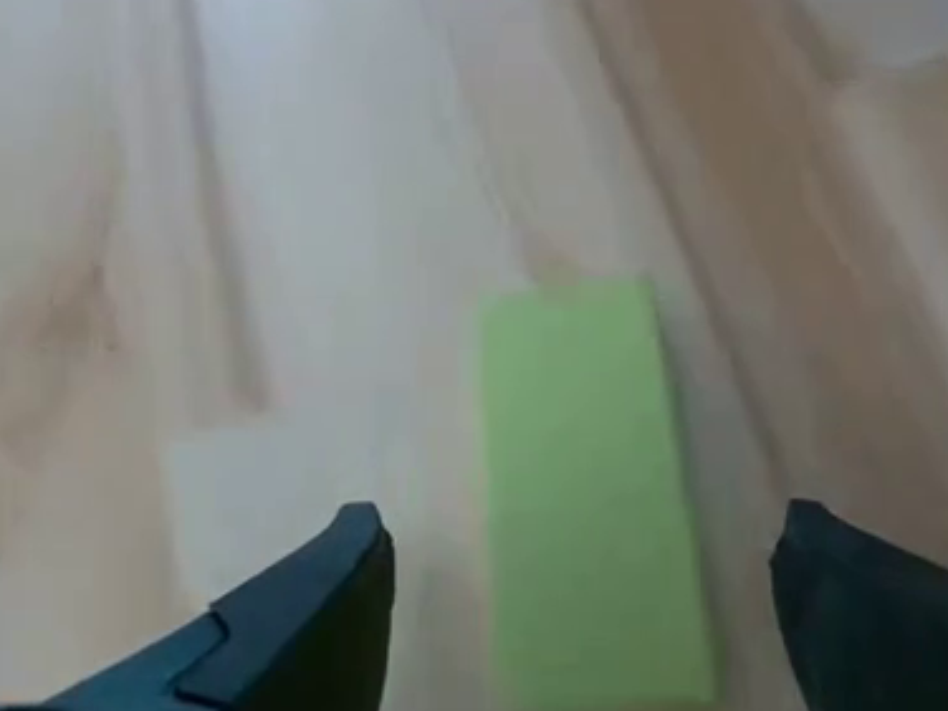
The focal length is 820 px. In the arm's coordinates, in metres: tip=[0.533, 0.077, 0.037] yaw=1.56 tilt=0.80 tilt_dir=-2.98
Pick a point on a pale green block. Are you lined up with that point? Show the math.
Pale green block: at (602, 633)
Going straight down, the gripper lands at: (592, 579)
Error right in the picture ≈ 0.001 m
Error up in the picture ≈ -0.008 m
Picture right, in the arm's axes = (cos(yaw), sin(yaw)) = (cos(1.56), sin(1.56)) = (0.011, 1.000)
Picture up, in the arm's axes = (-sin(yaw), cos(yaw)) = (-1.000, 0.011)
Move = error right * picture right + error up * picture up = 0.001 * (0.011, 1.000) + (-0.008) * (-1.000, 0.011) = (0.008, 0.001) m
New position = tip + move = (0.533, 0.077) + (0.008, 0.001) = (0.541, 0.078) m
Length of the move = sqrt(0.008^2 + 0.001^2) = 0.008 m
Lined up (within 0.02 m)? 0.008 < 0.02, so yes
